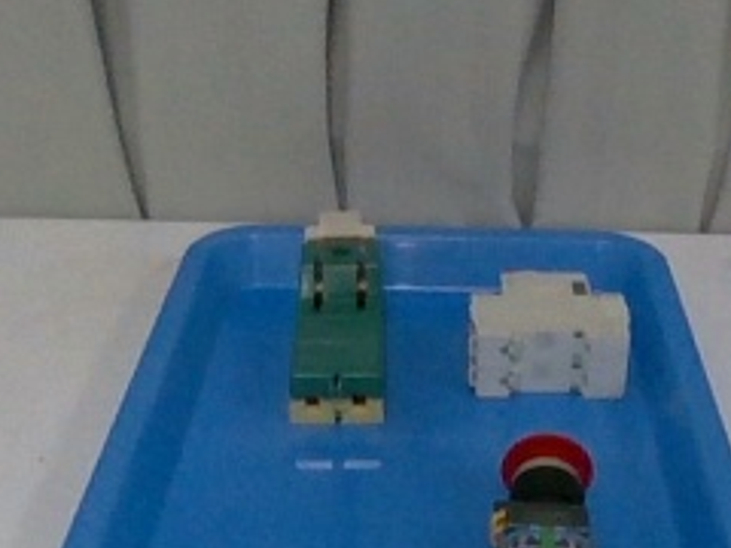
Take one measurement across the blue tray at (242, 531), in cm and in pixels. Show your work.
True size ≈ 25.8 cm
Opposite edges: (107, 441), (728, 451)
Size in pixels = √((728 - 107)² + (451 - 441)²) = 621 px
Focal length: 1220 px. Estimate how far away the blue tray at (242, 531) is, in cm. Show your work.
Distance = focal length · true size / size in pixels = 1220 · 25.8 / 621 = 50.7 cm
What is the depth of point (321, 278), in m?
0.606
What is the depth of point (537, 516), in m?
0.468
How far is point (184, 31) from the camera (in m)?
0.676
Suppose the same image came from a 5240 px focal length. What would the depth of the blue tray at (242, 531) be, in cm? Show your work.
Distance = focal length · true size / size in pixels = 5240 · 25.8 / 621 = 217.7 cm
